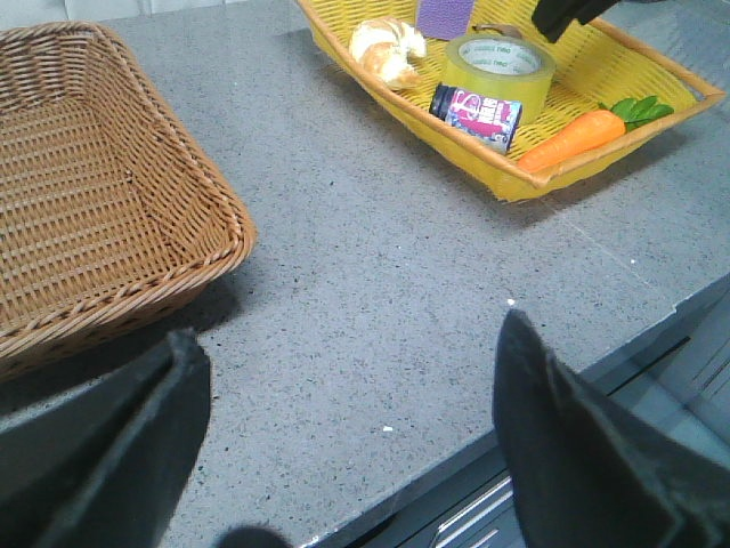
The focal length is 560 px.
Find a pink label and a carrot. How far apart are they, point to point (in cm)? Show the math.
Pink label: at (476, 113), depth ≈ 49.3 cm
Carrot: at (576, 137), depth ≈ 49.3 cm
Offset across the image ≈ 9.0 cm
Depth offset = 49.3 - 49.3 = 0.0 cm
Straight-line distance = √(offset across the image² + depth offset²) = √(9.0² + 0.0²) = 9.0 cm
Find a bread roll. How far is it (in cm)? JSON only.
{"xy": [387, 53], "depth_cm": 55.7}
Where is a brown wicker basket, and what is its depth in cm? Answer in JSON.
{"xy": [80, 195], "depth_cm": 42.4}
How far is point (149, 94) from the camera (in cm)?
43.4
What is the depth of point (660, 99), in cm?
56.6
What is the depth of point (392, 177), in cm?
49.6
